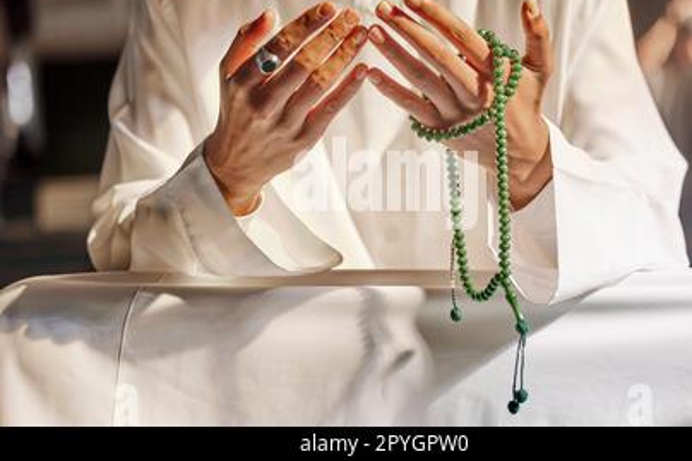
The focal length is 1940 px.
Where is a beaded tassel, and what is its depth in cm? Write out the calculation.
Pixel: (504, 203)
Edge pixels: (480, 31), (511, 412)
Size in the image = sqrt((511 - 480)**2 + (412 - 31)**2) = 382 px
Physical size ~ 37.0 cm
Depth = focal length * physical size / size in the image = 1940 * 37.0 / 382 = 187.9 cm
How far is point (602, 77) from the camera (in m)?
2.195
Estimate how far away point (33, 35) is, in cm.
274.0
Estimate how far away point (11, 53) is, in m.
2.787
